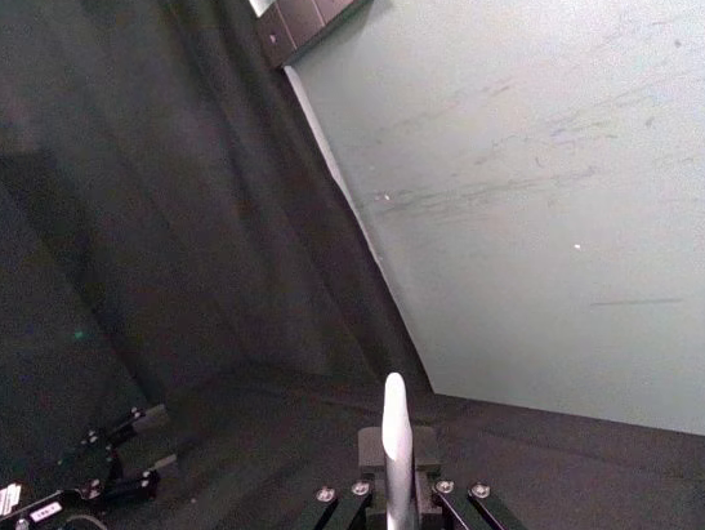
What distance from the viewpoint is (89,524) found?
614 mm

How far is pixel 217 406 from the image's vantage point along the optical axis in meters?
0.825

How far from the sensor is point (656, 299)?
65.5 cm

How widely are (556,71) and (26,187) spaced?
82.1 cm

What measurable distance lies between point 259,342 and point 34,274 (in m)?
0.405

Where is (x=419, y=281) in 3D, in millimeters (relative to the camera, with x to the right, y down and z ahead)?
(128, 32, 968)

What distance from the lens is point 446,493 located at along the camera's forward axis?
132 mm

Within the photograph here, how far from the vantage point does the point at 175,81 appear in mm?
916

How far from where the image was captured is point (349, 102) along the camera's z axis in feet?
2.922

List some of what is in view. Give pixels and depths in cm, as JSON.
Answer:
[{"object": "dark curtain", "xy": [107, 201], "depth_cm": 88.8}]

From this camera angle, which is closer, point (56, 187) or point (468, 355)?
point (56, 187)

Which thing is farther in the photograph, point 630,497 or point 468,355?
point 468,355

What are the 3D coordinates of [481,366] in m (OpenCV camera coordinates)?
(0.242, 0.190, 0.950)

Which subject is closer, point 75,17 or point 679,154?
point 679,154

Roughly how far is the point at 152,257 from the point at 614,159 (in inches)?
30.02

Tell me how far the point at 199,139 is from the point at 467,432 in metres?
0.720

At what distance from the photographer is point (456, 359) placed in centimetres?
98.9

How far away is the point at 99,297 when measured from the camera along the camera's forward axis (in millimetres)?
889
